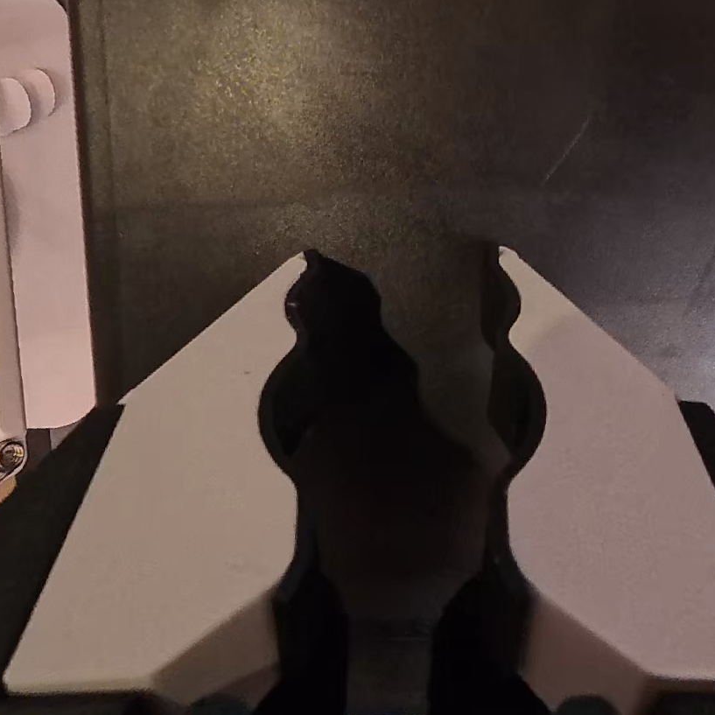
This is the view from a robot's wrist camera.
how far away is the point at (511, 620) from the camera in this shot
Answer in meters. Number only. 0.076
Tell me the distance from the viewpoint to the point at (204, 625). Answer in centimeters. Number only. 6.9
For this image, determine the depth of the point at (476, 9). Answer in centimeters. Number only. 14.4
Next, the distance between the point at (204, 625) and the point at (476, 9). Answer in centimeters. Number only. 12.9
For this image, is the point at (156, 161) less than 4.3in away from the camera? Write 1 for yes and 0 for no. 0
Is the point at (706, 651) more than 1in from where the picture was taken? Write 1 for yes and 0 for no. 1
